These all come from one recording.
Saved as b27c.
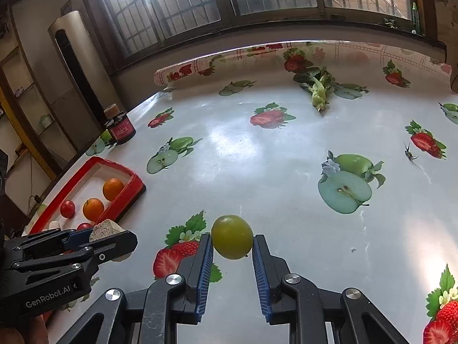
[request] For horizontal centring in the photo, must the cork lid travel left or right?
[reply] right
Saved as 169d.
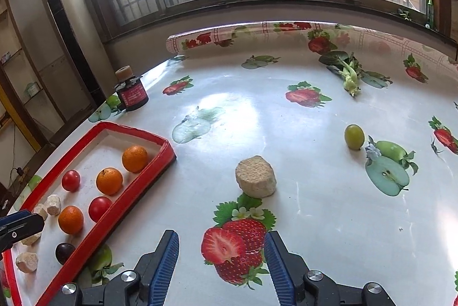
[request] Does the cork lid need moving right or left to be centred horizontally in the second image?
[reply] right
